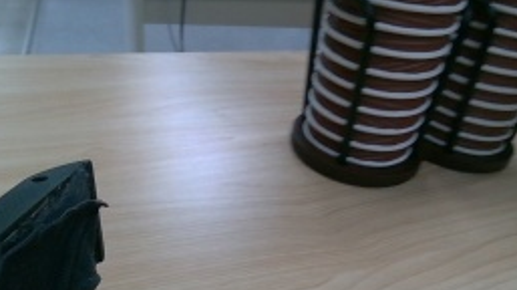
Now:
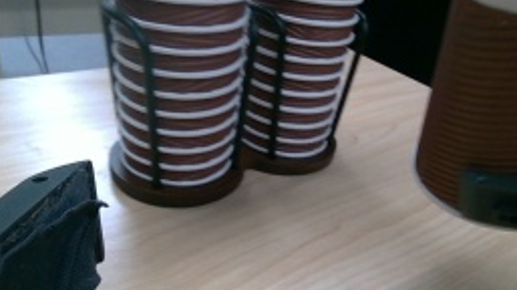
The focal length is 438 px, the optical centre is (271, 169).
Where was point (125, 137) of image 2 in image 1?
[316, 111]
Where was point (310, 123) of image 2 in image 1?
[495, 121]
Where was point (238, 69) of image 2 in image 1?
[444, 54]
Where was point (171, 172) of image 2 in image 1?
[359, 150]
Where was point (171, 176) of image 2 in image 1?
[358, 154]
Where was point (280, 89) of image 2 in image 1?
[475, 82]
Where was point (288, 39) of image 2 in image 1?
[496, 29]
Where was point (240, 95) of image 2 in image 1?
[438, 82]
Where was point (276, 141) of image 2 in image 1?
[457, 135]
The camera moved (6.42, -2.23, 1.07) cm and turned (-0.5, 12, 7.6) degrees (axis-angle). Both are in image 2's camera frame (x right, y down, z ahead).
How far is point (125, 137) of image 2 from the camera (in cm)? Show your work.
Same point in image 1: (316, 111)
Lens distortion: small
Corrected for the turn = (316, 111) rotated by (0.5, -12, -7.6) degrees = (216, 108)
Disparity in x = 216 − 125 = 91 px
Pixels from centre = 216 − 271 = -55 px
Depth = (focal length × move right − pixels from centre × move ahead) ÷ disparity = (438 × 6.42 − (-55) × 1.07) ÷ 91 = (2811.96 − (-58.85)) ÷ 91 = 2870.81 ÷ 91 = 31.5 cm
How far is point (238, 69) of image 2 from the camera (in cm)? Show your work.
Same point in image 1: (444, 54)
Lens distortion: small
Corrected for the turn = (444, 54) rotated by (0.5, -12, -7.6) degrees = (330, 41)
Disparity in x = 330 − 238 = 92 px
Pixels from centre = 330 − 271 = 59 px
Depth = (focal length × move right − pixels from centre × move ahead) ÷ disparity = (438 × 6.42 − 59 × 1.07) ÷ 92 = (2811.96 − 63.13) ÷ 92 = 2748.83 ÷ 92 = 29.9 cm
